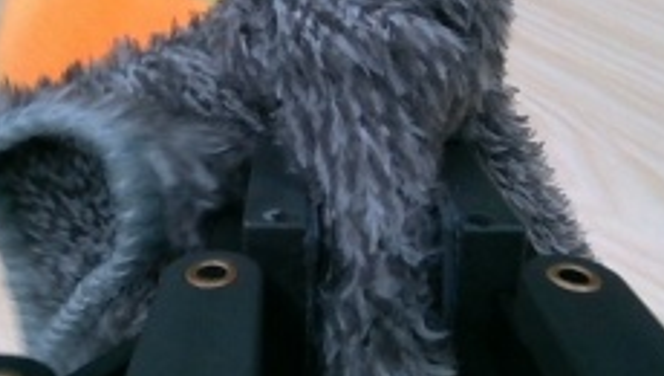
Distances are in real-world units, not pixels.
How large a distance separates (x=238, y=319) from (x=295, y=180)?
24mm

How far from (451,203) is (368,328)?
0.059ft

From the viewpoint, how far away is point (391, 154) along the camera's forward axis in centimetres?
8.0

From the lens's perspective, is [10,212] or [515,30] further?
[515,30]

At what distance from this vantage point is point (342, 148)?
8.0 cm

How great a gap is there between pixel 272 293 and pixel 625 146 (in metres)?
0.19

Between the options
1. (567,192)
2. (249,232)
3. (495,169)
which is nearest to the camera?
(249,232)

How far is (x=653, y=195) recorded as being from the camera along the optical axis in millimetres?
216

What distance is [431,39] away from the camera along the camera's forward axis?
3.16 inches

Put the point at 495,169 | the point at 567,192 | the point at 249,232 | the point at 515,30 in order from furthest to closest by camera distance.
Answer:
1. the point at 515,30
2. the point at 567,192
3. the point at 495,169
4. the point at 249,232

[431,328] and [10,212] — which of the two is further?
[10,212]

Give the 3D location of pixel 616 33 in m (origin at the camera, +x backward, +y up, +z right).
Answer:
(-0.266, 0.065, 0.120)

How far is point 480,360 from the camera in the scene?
79 millimetres

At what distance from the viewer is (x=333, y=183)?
80 millimetres

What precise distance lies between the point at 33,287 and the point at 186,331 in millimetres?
53

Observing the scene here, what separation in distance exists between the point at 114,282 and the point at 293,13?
46 mm

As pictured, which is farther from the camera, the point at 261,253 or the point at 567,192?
the point at 567,192

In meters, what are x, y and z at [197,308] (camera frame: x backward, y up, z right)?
(-0.064, -0.012, -0.014)

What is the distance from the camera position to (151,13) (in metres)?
0.13

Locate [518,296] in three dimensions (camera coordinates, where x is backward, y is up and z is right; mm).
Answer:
(-71, -12, 20)

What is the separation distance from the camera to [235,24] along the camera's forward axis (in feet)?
0.29

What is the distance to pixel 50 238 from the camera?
0.325 feet

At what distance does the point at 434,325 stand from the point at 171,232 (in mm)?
37
